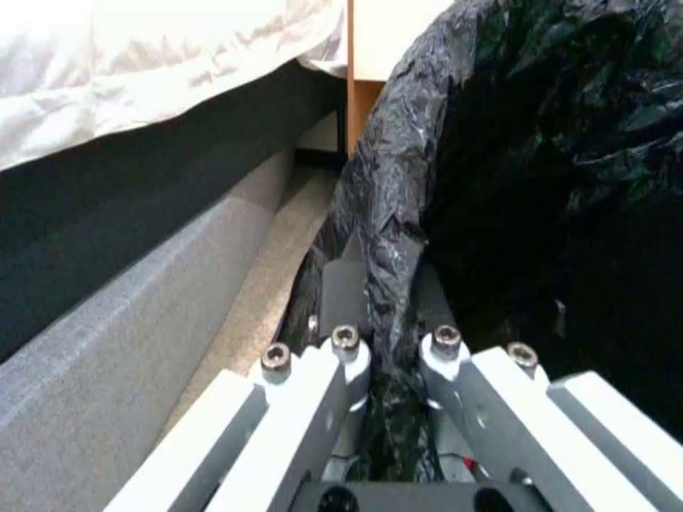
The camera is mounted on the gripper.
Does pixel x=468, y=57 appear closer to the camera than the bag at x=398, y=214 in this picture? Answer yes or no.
no
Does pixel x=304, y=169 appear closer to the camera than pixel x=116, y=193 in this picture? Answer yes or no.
no
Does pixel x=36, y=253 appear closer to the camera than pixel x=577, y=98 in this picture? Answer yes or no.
no
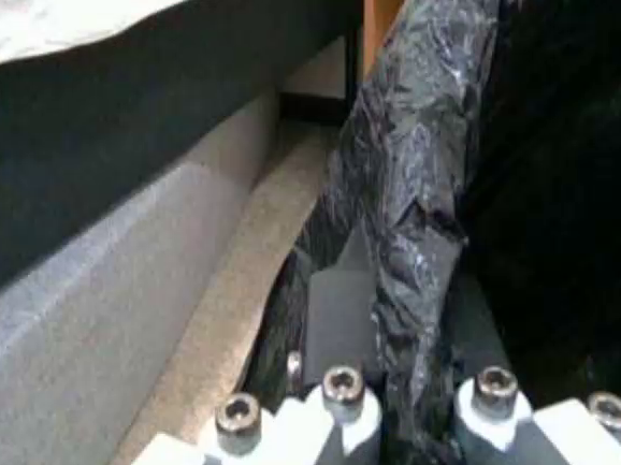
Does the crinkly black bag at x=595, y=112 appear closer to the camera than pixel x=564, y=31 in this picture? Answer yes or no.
no
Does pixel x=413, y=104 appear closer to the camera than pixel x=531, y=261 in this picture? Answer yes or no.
yes
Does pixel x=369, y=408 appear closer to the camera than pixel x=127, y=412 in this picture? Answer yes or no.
yes
